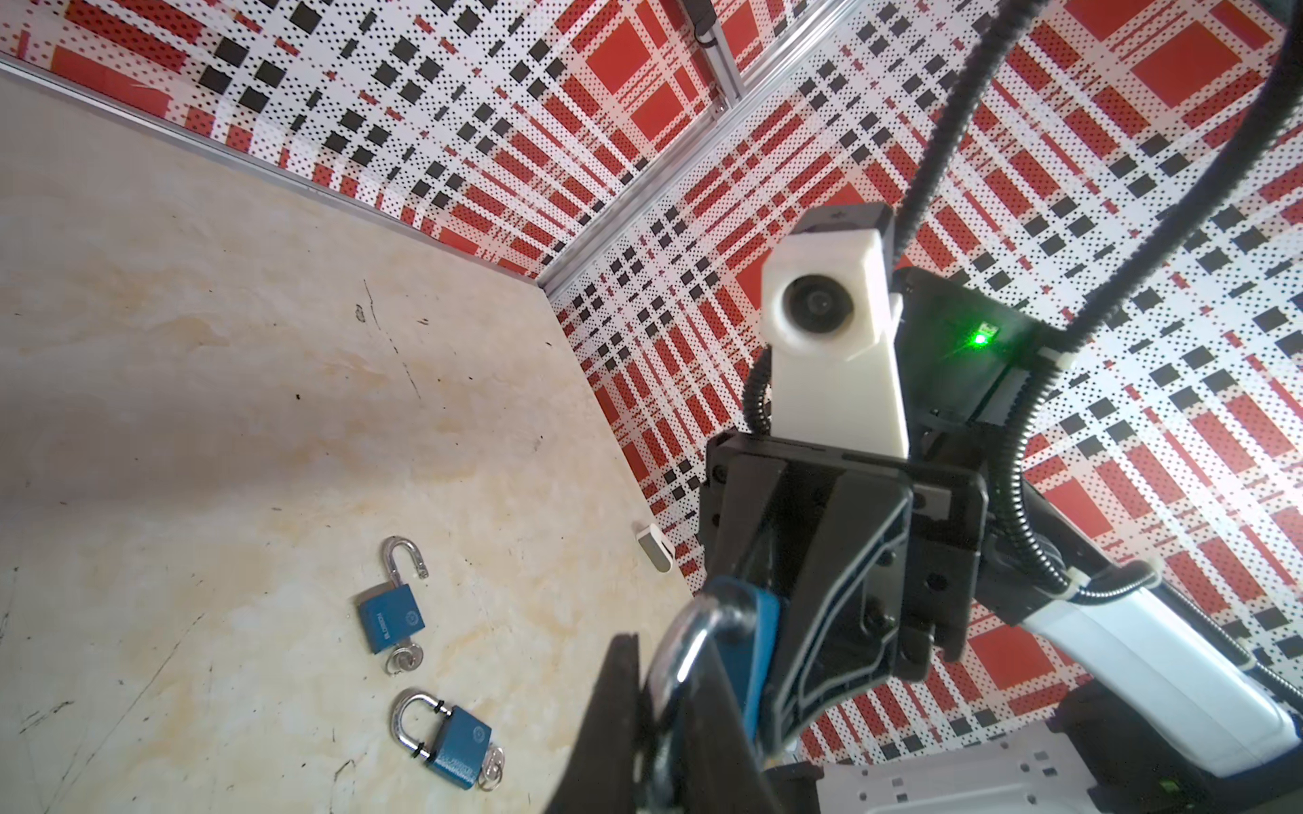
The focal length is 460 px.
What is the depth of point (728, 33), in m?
0.65
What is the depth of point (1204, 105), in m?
0.53
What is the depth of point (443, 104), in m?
0.56
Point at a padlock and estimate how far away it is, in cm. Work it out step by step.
Pixel: (463, 756)
Edges: (394, 704), (502, 776)
Apparent size = √((502 − 394)² + (776 − 704)²) = 130 px
Physical size ≈ 9.8 cm
Depth = focal length × physical size / apparent size = 460 × 9.8 / 130 = 34.7 cm
